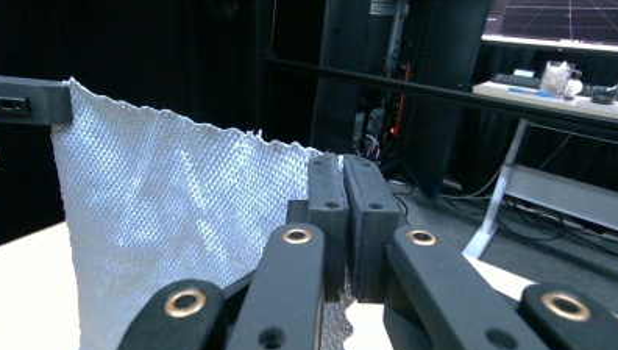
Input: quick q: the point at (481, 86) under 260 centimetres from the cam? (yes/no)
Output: Yes.
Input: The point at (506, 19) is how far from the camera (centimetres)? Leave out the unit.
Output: 130.6
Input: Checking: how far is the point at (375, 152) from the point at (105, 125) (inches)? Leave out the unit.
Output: 70.9
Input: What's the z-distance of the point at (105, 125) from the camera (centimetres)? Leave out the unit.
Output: 19.8
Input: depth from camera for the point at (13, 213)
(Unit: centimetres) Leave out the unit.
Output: 110.6
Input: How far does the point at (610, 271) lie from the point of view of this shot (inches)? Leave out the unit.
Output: 56.4
